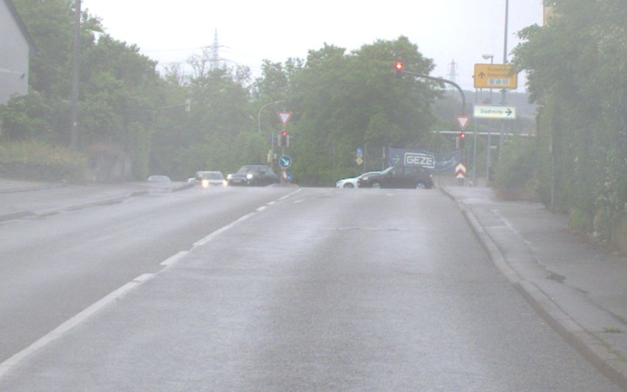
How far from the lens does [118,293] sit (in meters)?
20.2

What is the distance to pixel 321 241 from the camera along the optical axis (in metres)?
29.9

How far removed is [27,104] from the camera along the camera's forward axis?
217 feet

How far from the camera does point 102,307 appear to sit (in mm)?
18583

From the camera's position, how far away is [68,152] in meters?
56.6
